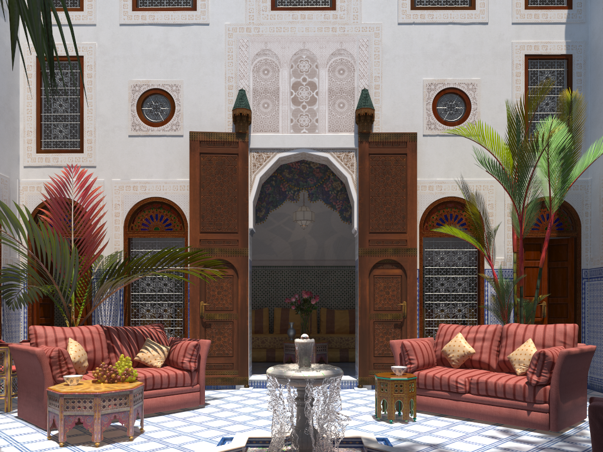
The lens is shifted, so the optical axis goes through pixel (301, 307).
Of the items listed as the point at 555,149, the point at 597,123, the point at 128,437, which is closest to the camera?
the point at 128,437

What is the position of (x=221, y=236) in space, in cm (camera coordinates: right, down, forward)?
(-78, -70, 504)

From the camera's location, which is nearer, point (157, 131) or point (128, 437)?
point (128, 437)

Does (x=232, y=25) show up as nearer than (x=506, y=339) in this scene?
No

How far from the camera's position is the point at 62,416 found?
3.00m

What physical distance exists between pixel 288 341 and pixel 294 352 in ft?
0.81

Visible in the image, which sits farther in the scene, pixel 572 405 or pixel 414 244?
pixel 414 244

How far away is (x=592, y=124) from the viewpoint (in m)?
5.06

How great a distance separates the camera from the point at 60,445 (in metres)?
3.05

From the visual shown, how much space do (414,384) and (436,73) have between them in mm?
3265

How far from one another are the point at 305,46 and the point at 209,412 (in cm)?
367

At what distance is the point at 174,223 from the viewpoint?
5156 millimetres

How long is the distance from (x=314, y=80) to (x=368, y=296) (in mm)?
2209

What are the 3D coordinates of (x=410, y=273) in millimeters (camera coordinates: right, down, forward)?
(1065, -334, 5054)

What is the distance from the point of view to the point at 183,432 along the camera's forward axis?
3.39m

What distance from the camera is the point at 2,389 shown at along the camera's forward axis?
4.02 meters

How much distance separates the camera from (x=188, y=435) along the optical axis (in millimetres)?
3290

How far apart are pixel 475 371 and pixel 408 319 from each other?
1.20m

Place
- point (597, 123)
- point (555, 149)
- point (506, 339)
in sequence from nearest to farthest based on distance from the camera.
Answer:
1. point (506, 339)
2. point (555, 149)
3. point (597, 123)

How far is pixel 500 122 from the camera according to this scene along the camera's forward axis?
5.12m

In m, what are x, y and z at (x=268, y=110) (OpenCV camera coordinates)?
(-0.32, -1.96, 5.13)

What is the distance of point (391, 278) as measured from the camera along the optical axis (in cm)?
507

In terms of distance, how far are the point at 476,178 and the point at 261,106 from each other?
7.39 ft
